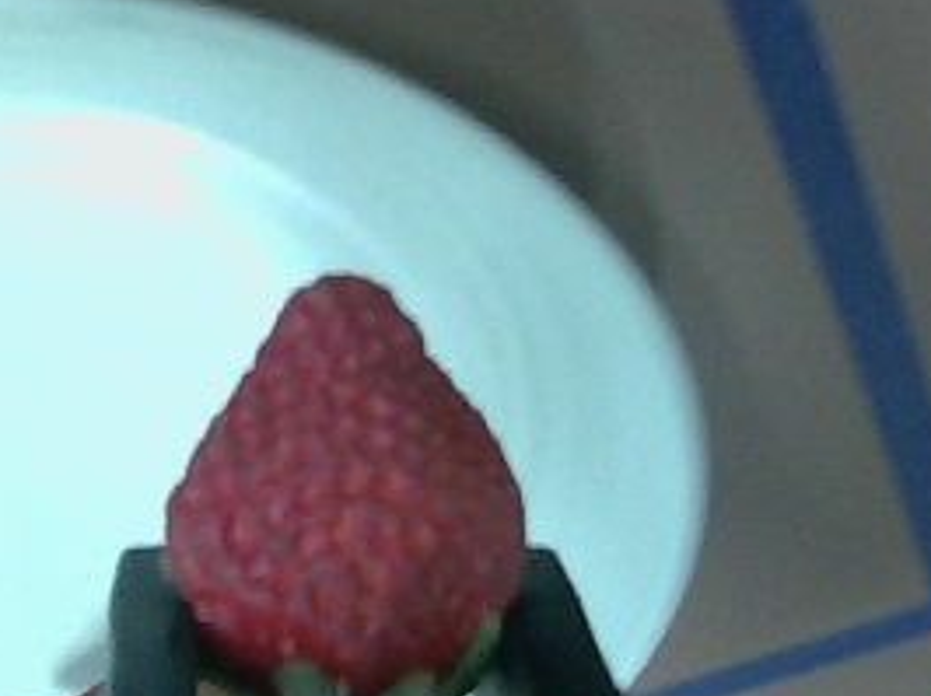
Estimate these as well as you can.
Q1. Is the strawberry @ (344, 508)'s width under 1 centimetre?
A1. no

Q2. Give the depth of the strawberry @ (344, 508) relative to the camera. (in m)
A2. 0.124

